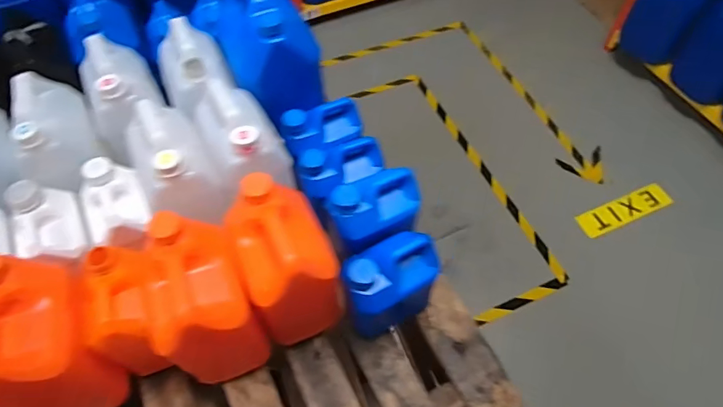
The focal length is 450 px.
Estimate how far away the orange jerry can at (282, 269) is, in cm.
74.5
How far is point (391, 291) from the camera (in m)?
0.737
